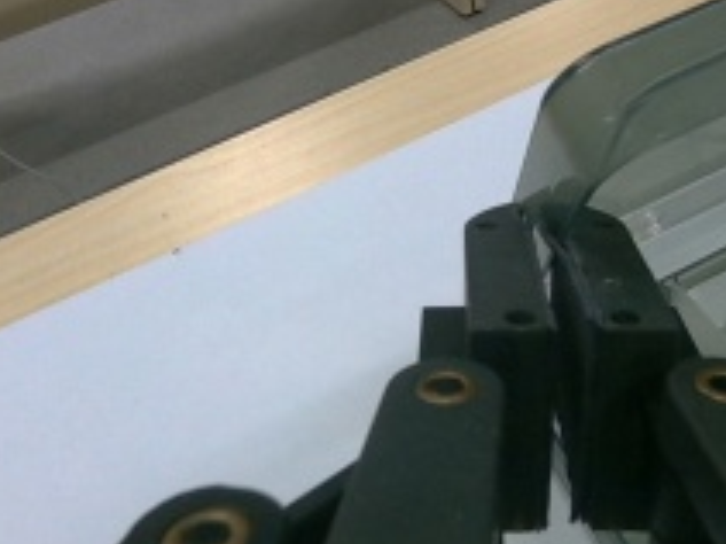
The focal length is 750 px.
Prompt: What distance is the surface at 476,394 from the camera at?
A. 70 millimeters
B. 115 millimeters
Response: A.

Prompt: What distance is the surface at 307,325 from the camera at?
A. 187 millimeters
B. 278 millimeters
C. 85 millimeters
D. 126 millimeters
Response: B.

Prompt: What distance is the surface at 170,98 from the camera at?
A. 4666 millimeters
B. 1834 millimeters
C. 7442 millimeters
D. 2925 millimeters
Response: B.

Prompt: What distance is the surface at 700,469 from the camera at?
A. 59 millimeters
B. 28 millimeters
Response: A.

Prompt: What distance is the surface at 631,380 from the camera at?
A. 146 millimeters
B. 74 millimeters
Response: B.

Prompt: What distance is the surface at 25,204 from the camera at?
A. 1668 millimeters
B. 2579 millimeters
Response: A.

